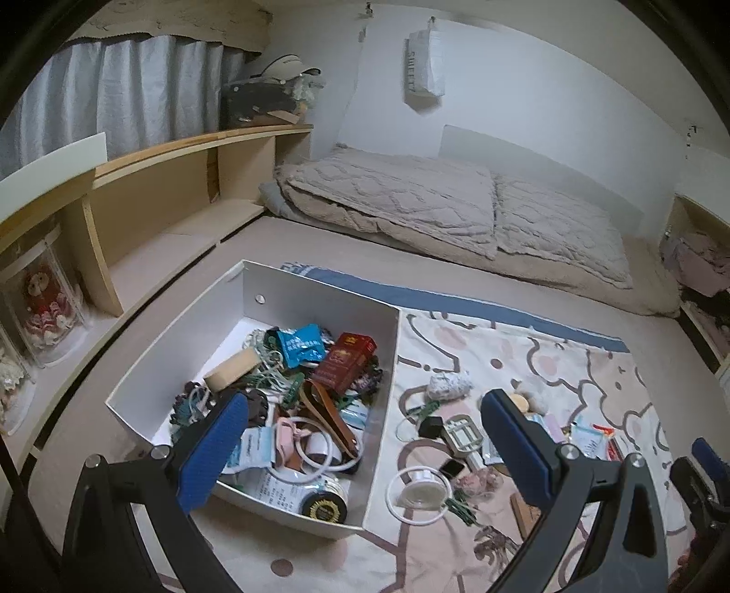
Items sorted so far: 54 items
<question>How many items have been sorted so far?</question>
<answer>54 items have been sorted so far.</answer>
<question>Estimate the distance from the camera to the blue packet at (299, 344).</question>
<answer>roughly 39.0cm</answer>
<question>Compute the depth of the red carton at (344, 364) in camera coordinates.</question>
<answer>roughly 35.7cm</answer>
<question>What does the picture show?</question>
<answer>It shows a bedroom seen from above a gripper, with a white bin of mixed items and loose objects on a patterned cloth, and a shelf, curtain and quilted bedding behind.</answer>
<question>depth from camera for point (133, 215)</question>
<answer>roughly 55.4cm</answer>
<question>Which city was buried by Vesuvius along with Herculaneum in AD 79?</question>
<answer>Pompeii was buried by the eruption of Vesuvius in AD 79.</answer>
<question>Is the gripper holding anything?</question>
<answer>No, the gripper doesn't appear to be holding anything.</answer>
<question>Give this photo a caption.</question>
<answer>A white box full of assorted small items sits on a bed beside more scattered objects.</answer>
